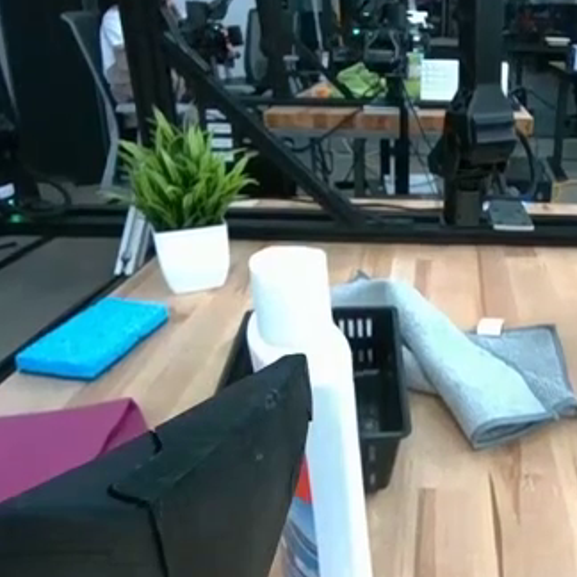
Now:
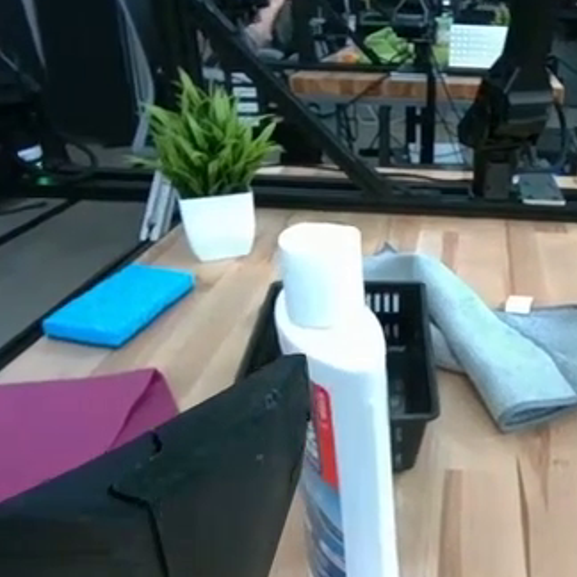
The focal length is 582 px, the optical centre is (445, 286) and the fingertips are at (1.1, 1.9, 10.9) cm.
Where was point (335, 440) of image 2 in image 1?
[308, 459]
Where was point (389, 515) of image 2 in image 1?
[362, 529]
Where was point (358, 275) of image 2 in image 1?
[326, 294]
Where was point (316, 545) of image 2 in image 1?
[291, 561]
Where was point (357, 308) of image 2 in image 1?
[325, 326]
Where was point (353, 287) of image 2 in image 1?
[321, 306]
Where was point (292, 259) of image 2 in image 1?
[261, 279]
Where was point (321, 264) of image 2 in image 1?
[288, 284]
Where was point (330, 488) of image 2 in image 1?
[304, 504]
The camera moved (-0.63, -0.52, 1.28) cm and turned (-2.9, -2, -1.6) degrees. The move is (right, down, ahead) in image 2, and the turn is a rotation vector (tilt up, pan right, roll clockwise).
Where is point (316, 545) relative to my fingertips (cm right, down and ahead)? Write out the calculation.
Same point in image 1: (291, 561)
Lens distortion: small
Corrected for the turn = (291, 561) rotated by (2.9, 2, 1.6) degrees = (309, 520)
Shift in y = 520 - 545 = -25 px
Pixels from centre = 520 - 286 = 234 px
Depth = (focal length · move down - pixels from centre · move ahead) / shift = (582 · (-0.52) - 234 · 1.28) / (-25) = (-302.64 - 299.52) / (-25) = -602.16 / (-25) = 24.1 cm
Right of the camera = (x - centre x) · depth / focal length = (316 - 445) · 24.1 / 582 = -5.3 cm
Down from the camera = (y - centre y) · depth / focal length = (545 - 286) · 24.1 / 582 = 10.7 cm
Offset = (right, down, depth) - fingertips = (-5.3, 10.7, 24.1) - (1.1, 1.9, 10.9) = (-6.4, 8.8, 13.2) cm
Between the fingers? no
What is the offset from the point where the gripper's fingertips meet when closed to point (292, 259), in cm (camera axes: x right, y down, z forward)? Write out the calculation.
Same point in image 1: (261, 279)
Lens distortion: small
Corrected for the turn = (261, 279) rotated by (2.9, 2, 1.6) degrees = (283, 245)
Shift in y = 245 - 259 = -14 px
Pixels from centre = 245 - 286 = -41 px
Depth = (focal length · move down - pixels from centre · move ahead) / shift = (582 · (-0.52) - (-41) · 1.28) / (-14) = (-302.64 - (-52.48)) / (-14) = -250.16 / (-14) = 17.9 cm
Right of the camera = (x - centre x) · depth / focal length = (292 - 445) · 17.9 / 582 = -4.7 cm
Down from the camera = (y - centre y) · depth / focal length = (259 - 286) · 17.9 / 582 = -0.8 cm
Offset = (right, down, depth) - fingertips = (-4.7, -0.8, 17.9) - (1.1, 1.9, 10.9) = (-5.8, -2.7, 7.0) cm
Between the fingers? no
